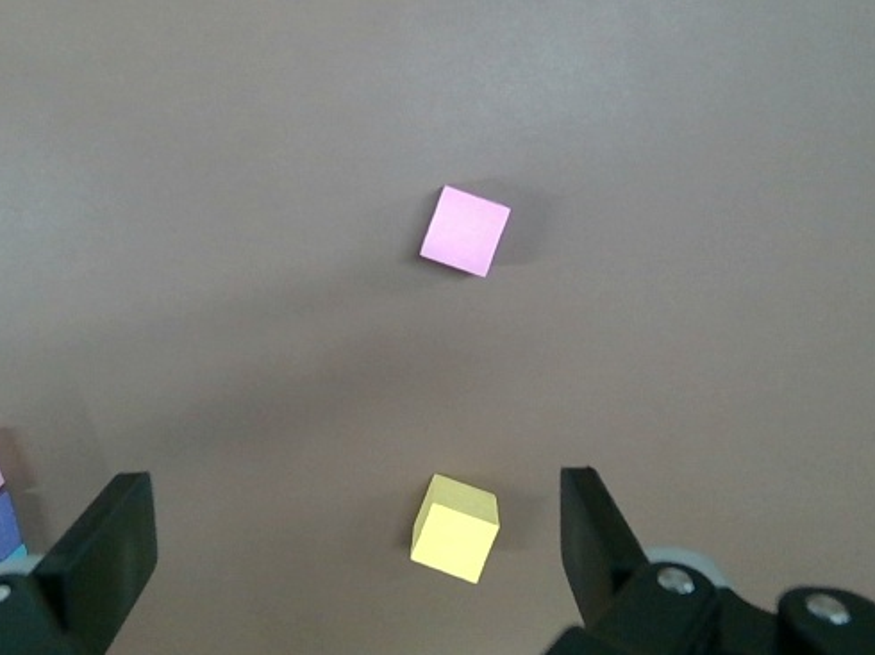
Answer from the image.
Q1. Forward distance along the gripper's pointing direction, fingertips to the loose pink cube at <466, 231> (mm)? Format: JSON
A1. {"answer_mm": 423}

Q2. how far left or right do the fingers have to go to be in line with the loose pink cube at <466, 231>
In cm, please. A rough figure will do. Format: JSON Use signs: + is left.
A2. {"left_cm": -7}

